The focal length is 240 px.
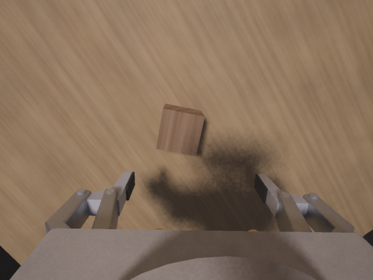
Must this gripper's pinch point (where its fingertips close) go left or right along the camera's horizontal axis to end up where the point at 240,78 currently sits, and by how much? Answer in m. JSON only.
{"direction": "right", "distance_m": 0.045}

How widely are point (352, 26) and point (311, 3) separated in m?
0.044

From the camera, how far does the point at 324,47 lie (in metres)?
0.215

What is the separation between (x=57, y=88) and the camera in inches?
8.54

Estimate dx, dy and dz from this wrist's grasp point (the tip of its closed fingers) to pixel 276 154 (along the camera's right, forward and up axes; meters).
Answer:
(0.087, 0.086, 0.011)

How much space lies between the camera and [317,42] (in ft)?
0.699

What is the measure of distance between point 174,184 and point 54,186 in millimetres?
124

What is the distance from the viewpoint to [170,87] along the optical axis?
22.0 cm

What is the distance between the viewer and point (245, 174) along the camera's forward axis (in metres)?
0.246

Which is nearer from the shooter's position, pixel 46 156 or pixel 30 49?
pixel 30 49

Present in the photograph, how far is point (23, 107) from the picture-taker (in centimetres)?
22.1

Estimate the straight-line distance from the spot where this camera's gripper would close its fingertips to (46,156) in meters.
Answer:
0.165

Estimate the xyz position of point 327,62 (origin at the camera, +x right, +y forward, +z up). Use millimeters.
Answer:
(131, 218, 72)

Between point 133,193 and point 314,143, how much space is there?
19.3cm

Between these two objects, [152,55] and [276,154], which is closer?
[152,55]

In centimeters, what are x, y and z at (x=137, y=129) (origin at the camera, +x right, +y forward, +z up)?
(-4.8, 22.9, 1.1)

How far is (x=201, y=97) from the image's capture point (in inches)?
8.79

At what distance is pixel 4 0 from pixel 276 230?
0.342 m

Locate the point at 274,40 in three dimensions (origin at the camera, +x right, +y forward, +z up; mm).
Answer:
(79, 212, 89)

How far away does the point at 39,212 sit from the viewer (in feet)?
0.821

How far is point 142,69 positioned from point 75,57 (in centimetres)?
6.0

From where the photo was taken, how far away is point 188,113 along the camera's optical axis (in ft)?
0.630
